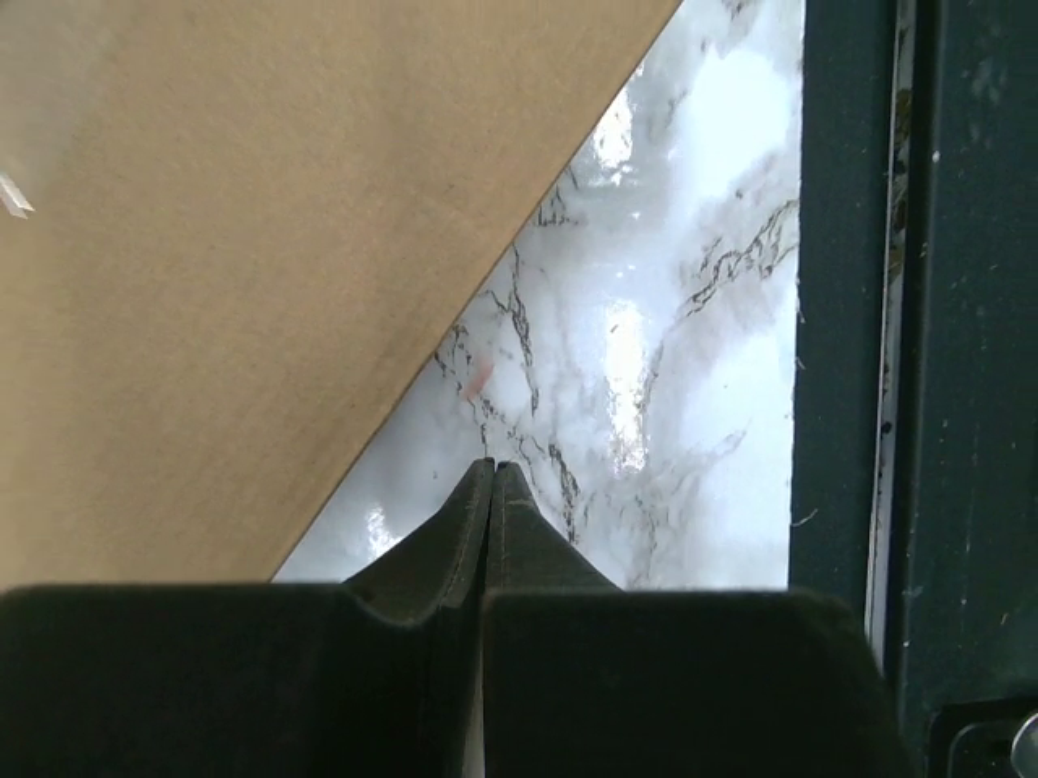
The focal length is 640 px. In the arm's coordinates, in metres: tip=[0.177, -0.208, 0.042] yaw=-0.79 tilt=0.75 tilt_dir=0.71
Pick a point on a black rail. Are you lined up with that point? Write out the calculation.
Black rail: pixel (941, 324)
Going straight down, the gripper lands at: (494, 451)
Error right in the picture ≈ 0.133 m
Error up in the picture ≈ 0.035 m
Picture right, in the arm's axes = (cos(yaw), sin(yaw)) = (cos(-0.79), sin(-0.79)) = (0.704, -0.710)
Picture up, in the arm's axes = (-sin(yaw), cos(yaw)) = (0.710, 0.704)
Move = error right × picture right + error up × picture up = 0.133 × (0.704, -0.710) + 0.035 × (0.710, 0.704) = (0.118, -0.070) m
New position = tip + move = (0.177, -0.208) + (0.118, -0.070) = (0.295, -0.278) m
Length of the move = √(0.118² + (-0.070)²) = 0.137 m
Lined up (within 0.02 m)? 0.137 ≥ 0.02, so no
